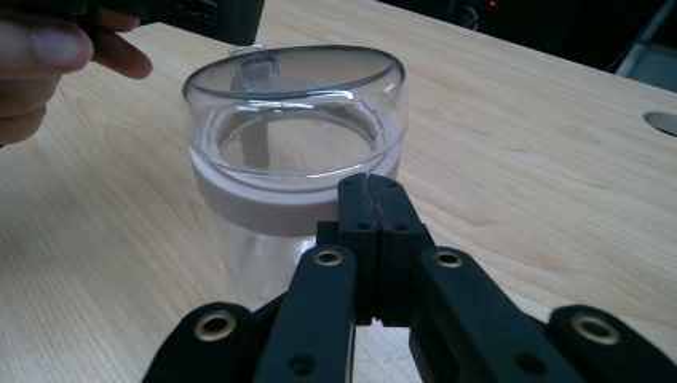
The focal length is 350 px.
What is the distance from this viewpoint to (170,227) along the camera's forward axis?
0.693ft

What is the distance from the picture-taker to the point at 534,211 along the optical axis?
0.781ft

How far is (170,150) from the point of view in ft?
0.864

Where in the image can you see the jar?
(296, 150)

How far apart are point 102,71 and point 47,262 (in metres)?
0.241

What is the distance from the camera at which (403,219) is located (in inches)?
3.33

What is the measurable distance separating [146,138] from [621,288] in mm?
338

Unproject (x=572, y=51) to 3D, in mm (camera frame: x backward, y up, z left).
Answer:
(-1362, 552, -928)

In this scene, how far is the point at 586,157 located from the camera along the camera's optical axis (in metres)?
0.287

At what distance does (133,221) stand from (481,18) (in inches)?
71.10

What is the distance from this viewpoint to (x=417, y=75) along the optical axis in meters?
0.377

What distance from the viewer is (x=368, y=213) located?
87 mm

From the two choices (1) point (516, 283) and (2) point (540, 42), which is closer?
(1) point (516, 283)

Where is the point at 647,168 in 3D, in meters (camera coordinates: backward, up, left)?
(-0.281, 0.019, -0.253)

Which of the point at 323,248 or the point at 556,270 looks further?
the point at 556,270

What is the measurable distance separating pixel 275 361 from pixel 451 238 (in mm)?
186

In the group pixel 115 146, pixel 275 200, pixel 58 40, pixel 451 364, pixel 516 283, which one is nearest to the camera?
pixel 451 364

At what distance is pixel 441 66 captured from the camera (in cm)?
39.9
